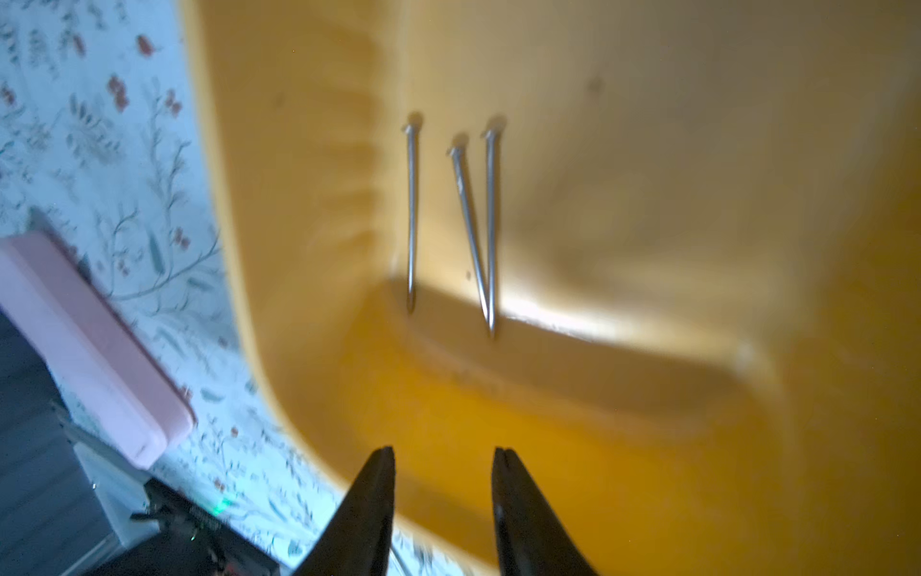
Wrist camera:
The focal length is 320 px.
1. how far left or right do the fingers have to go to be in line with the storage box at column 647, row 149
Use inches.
right: 2
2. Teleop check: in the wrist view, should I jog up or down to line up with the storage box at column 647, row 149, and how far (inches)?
up: 3
